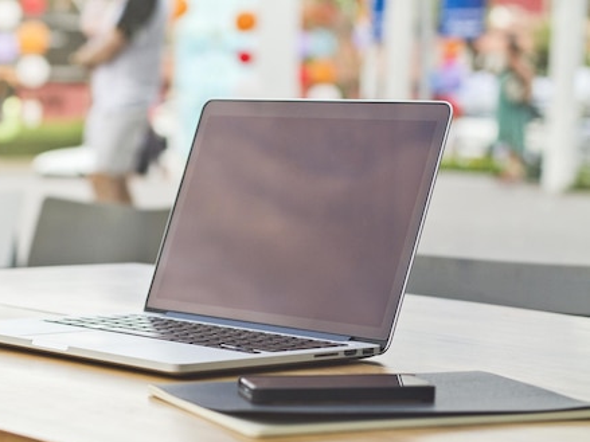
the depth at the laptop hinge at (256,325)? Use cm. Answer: 161.9 cm.
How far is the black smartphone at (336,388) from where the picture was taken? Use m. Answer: 1.303 m, roughly.
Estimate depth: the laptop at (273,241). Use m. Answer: Somewhere near 1.642 m.
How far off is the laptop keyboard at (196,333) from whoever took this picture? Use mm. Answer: 1582 mm, roughly.
